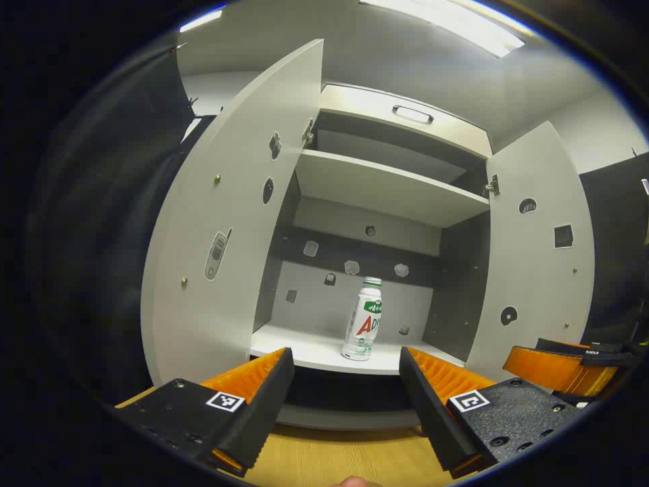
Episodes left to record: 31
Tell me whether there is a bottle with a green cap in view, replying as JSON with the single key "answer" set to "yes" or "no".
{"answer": "yes"}

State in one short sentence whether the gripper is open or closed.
The gripper is open.

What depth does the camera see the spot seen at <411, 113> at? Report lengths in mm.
438 mm.

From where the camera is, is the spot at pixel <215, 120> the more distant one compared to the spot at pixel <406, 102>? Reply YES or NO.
NO.

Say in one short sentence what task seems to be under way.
The gripper seems to be picking up or placing an item in an open cabinet.

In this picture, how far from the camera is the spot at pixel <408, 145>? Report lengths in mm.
512 mm.

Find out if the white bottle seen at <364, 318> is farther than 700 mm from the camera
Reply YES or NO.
NO.

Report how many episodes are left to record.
31 episodes

